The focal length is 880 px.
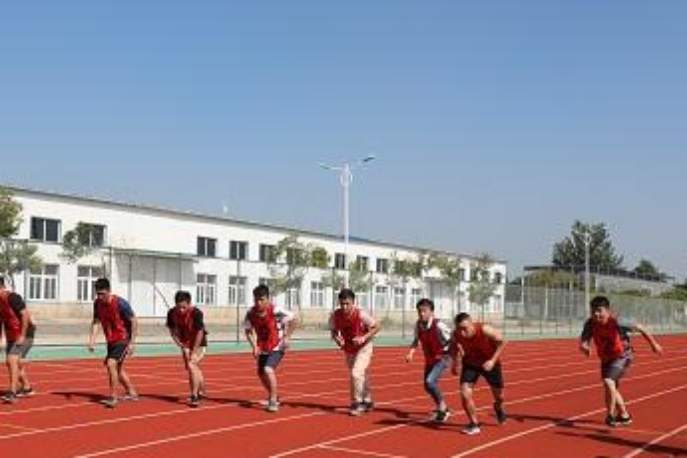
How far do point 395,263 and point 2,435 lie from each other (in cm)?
5567

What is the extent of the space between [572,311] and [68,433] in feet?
139

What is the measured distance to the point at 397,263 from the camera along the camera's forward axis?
64.2 meters

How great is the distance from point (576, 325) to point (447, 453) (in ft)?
139

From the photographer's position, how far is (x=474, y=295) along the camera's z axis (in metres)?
40.5

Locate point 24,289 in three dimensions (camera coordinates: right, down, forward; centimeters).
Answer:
(-981, 186, 2612)

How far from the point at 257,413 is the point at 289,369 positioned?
7812 millimetres

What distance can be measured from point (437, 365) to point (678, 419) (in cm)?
402

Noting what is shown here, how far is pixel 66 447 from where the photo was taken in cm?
857

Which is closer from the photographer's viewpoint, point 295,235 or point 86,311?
point 86,311

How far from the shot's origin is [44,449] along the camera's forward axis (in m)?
8.41

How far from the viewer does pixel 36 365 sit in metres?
18.3

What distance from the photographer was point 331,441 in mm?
9670

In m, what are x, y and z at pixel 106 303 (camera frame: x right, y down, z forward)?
(-3.28, 1.03, 11.85)

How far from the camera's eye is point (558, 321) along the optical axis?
46960 millimetres

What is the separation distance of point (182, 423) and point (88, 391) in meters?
3.85

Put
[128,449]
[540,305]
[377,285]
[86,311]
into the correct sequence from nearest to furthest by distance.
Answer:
1. [128,449]
2. [86,311]
3. [540,305]
4. [377,285]

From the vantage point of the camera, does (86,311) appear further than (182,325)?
Yes

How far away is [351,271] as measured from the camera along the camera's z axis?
4650cm

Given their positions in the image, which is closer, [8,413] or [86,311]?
[8,413]

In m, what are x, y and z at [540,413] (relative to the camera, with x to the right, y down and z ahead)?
(2.86, 2.70, 13.08)

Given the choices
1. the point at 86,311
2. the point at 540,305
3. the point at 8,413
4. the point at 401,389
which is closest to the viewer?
the point at 8,413

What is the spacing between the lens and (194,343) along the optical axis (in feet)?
40.5
